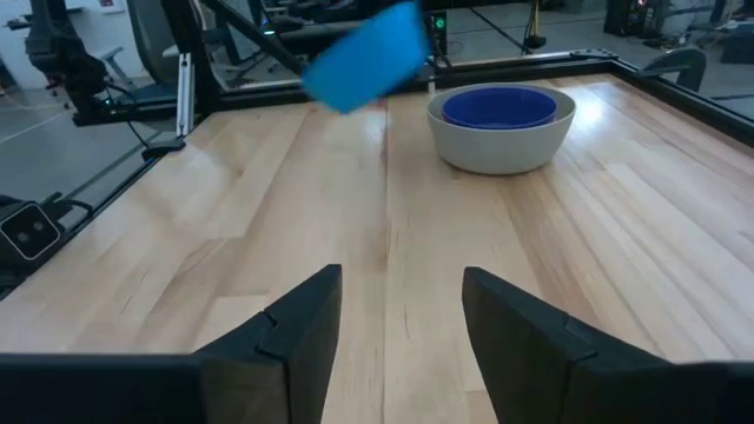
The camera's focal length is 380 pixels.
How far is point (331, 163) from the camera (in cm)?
49.7
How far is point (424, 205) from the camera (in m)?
0.40
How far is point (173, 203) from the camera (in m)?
0.45
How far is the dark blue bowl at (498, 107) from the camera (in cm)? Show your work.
Real size ~ 12.8 cm
Opposite edges: (443, 108), (555, 108)
Apparent size = 555 - 443 = 112 px
Distance from the camera = focal length * real size / apparent size = 380 * 12.8 / 112 = 43.4 cm
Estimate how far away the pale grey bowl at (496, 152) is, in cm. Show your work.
Real size ~ 14.3 cm
Opposite edges: (430, 128), (568, 128)
Apparent size = 568 - 430 = 138 px
Distance from the camera = focal length * real size / apparent size = 380 * 14.3 / 138 = 39.4 cm
